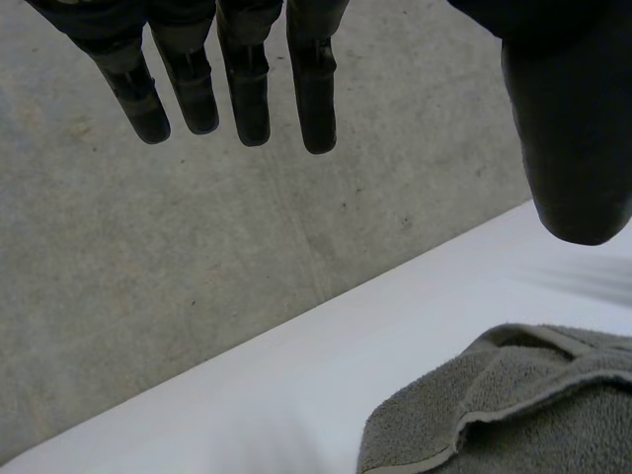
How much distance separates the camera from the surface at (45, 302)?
0.563 meters

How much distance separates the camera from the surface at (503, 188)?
0.835 meters

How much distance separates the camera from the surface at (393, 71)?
0.719 meters

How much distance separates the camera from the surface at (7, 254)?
0.541 meters

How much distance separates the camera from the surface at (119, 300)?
0.597 meters

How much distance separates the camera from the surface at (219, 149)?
0.626 meters

